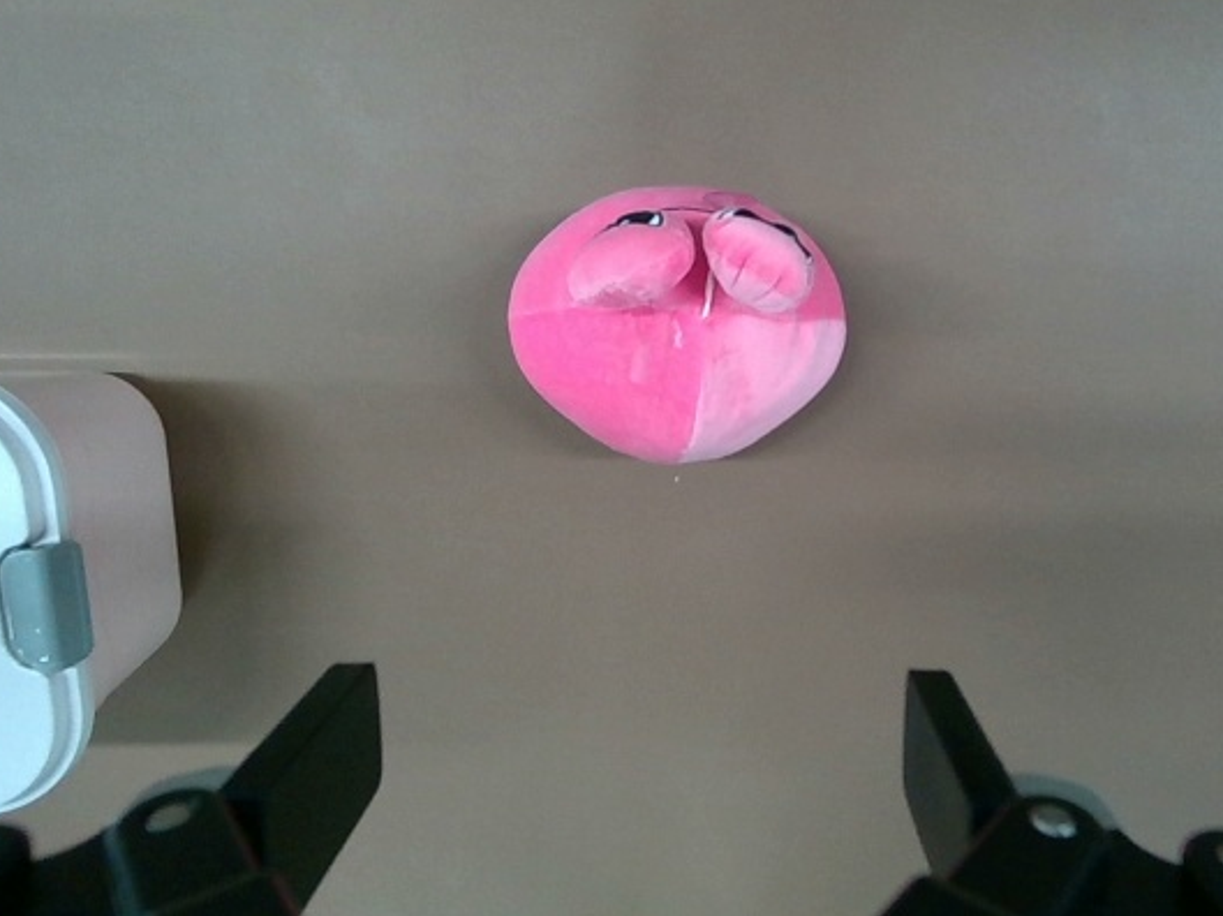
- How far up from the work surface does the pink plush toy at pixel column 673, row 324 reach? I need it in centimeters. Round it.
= 18
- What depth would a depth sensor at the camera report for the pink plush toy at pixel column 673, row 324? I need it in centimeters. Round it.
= 44
